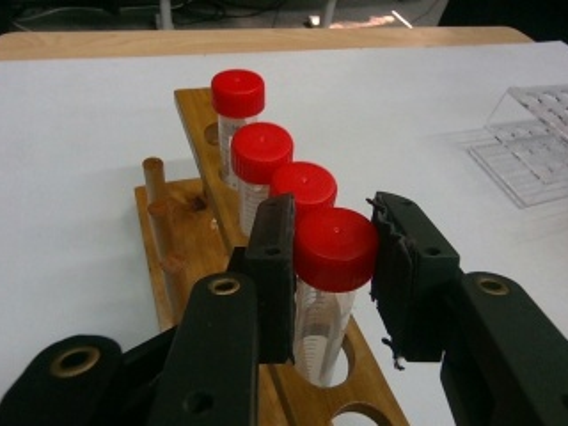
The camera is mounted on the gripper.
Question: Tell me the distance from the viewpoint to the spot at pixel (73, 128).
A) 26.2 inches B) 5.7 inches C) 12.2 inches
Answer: C

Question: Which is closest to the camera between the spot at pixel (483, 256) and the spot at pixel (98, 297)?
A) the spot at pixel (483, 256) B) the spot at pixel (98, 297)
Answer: B

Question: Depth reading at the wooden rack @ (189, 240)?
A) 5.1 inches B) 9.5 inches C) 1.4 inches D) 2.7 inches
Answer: B

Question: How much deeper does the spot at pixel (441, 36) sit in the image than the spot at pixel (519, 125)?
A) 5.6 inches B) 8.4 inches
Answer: B

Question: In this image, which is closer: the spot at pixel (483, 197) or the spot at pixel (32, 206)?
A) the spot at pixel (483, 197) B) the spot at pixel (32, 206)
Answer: B

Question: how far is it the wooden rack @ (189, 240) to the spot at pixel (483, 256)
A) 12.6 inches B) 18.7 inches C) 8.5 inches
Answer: C

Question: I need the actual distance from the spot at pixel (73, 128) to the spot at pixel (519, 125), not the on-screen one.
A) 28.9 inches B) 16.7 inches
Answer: B

